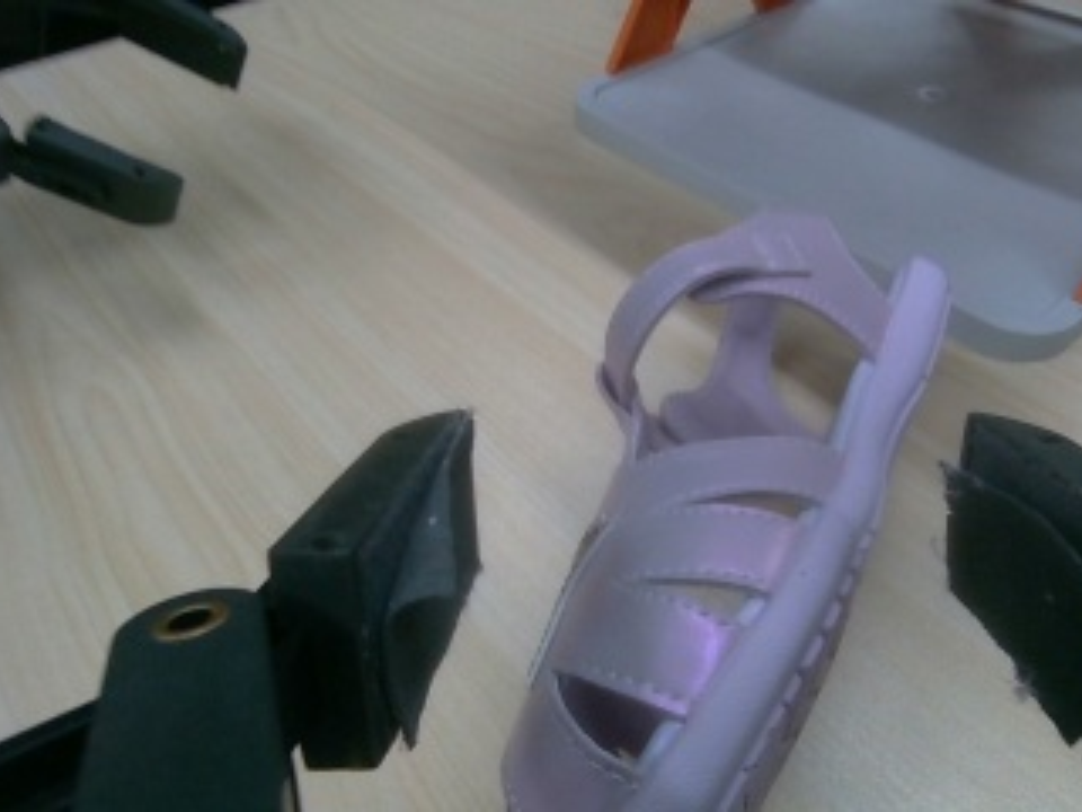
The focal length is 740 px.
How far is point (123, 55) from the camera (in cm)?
40.4
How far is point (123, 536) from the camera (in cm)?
20.1
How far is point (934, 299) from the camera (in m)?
0.178
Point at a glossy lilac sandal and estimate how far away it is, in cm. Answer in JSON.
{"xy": [691, 634], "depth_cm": 10.0}
